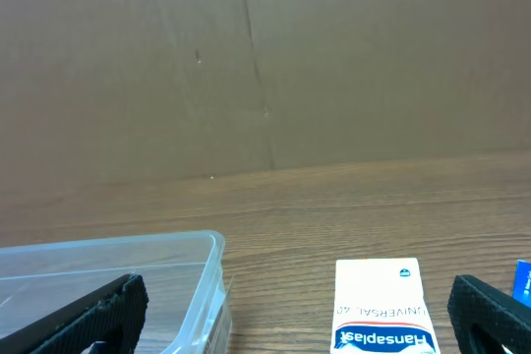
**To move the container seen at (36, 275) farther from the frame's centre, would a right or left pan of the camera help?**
Right.

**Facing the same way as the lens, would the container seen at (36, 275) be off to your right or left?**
Left.

